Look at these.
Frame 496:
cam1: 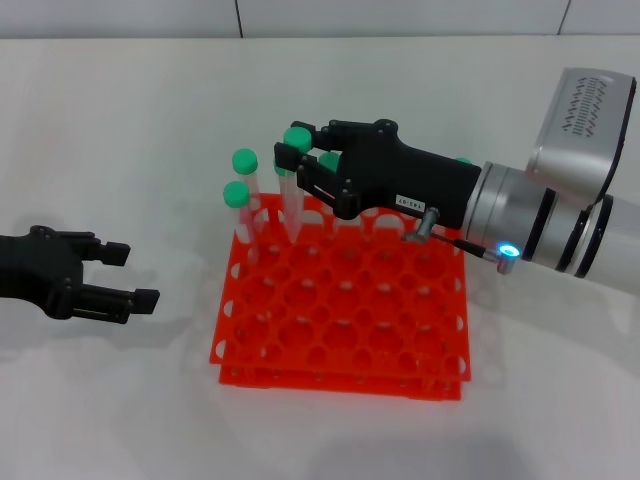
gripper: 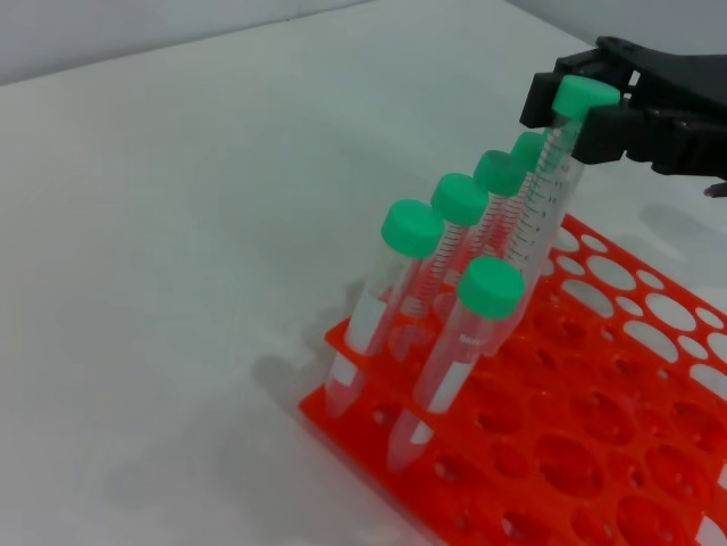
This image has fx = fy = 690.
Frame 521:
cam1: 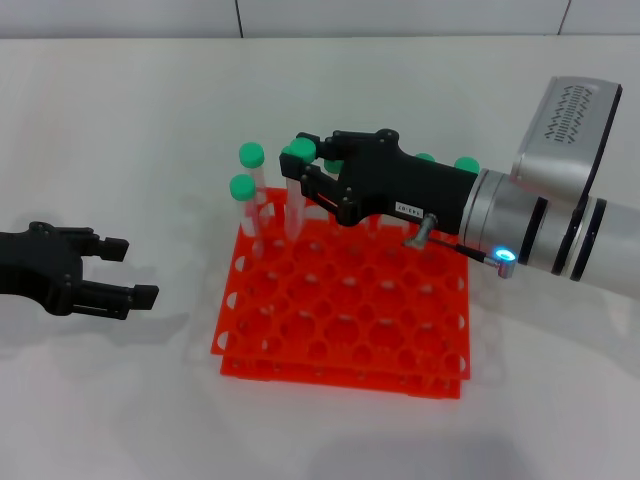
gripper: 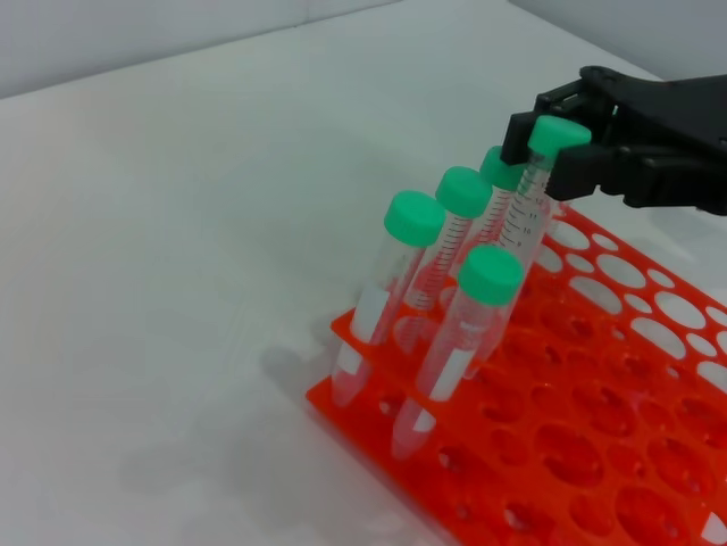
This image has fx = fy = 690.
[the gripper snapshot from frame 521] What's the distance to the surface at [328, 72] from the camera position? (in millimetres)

approx. 579 millimeters

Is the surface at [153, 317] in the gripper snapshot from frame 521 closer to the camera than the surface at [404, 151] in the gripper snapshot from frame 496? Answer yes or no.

yes

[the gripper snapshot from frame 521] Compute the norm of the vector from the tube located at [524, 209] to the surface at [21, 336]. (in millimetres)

approx. 219 millimeters

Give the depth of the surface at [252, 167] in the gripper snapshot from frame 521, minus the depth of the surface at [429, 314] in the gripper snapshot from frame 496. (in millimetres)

133 millimeters

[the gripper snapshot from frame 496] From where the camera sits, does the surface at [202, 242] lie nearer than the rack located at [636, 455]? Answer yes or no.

no

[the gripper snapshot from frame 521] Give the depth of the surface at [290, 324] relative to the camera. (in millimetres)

approx. 347 millimeters

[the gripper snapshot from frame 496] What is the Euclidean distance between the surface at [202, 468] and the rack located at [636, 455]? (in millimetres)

approx. 179 millimeters

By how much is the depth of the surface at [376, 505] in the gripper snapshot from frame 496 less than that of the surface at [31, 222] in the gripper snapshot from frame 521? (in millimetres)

64 millimeters

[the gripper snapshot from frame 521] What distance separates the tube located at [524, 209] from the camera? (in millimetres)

approx. 288 millimeters

